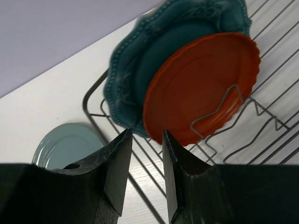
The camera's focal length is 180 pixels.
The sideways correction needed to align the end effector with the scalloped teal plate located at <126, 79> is 24 millimetres to the left.
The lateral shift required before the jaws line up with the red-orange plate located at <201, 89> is 68 millimetres to the right.
